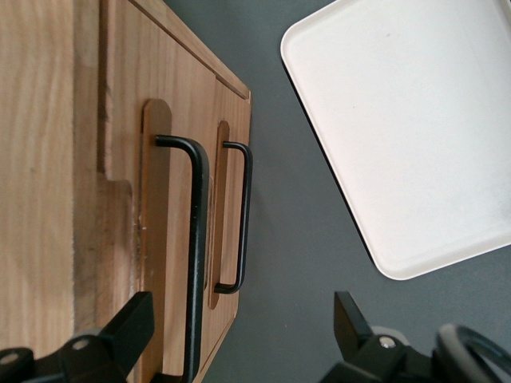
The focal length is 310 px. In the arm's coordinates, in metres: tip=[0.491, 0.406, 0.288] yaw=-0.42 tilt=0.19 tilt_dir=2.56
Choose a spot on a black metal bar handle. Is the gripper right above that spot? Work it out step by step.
Black metal bar handle: at (222, 289)
Where the gripper would land: (293, 207)
Offset right in the picture ≈ -0.068 m
Offset up in the picture ≈ -0.072 m
Picture right, in the arm's axes = (cos(yaw), sin(yaw)) = (cos(-0.42), sin(-0.42)) = (0.913, -0.408)
Picture up, in the arm's axes = (-sin(yaw), cos(yaw)) = (0.408, 0.913)
Move = offset right × picture right + offset up × picture up = -0.068 × (0.913, -0.408) + (-0.072) × (0.408, 0.913) = (-0.091, -0.038) m
Target = tip + move = (0.491, 0.406) + (-0.091, -0.038) = (0.400, 0.368) m
Length of the move = √((-0.091)² + (-0.038)²) = 0.099 m
Lined up (within 0.02 m)? 0.099 ≥ 0.02, so no
